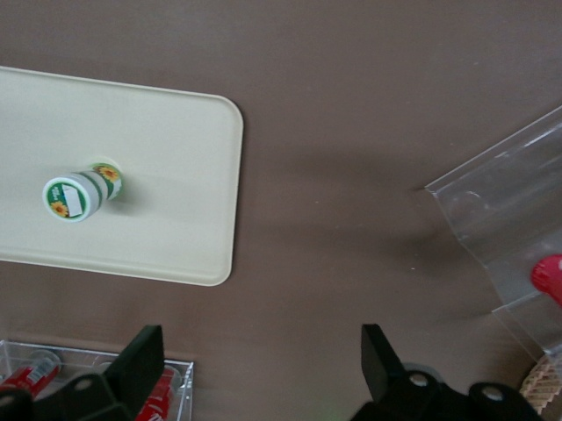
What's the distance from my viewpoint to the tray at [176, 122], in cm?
42.6
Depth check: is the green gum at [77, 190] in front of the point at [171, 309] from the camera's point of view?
Yes
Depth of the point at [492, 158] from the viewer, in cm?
43.7
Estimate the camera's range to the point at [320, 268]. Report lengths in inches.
19.6
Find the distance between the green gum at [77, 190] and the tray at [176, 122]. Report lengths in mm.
140
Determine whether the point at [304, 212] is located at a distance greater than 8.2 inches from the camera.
Yes
